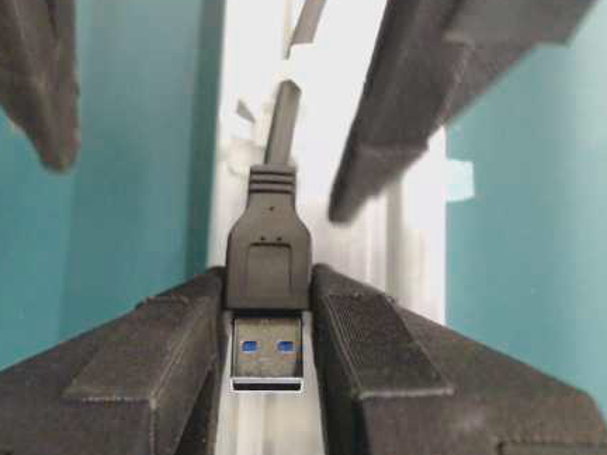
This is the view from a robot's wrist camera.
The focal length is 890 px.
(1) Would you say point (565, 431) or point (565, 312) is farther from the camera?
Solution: point (565, 312)
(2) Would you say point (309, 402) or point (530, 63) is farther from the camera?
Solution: point (530, 63)
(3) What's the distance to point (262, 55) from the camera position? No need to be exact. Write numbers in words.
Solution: twenty-five centimetres
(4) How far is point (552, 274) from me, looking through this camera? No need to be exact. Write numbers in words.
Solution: twenty-five centimetres
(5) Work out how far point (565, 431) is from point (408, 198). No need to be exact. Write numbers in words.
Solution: sixteen centimetres
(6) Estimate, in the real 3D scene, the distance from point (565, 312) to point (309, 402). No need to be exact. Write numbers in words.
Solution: eight centimetres
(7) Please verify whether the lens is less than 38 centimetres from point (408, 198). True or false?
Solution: true
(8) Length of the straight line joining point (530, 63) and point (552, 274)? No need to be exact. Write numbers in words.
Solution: six centimetres
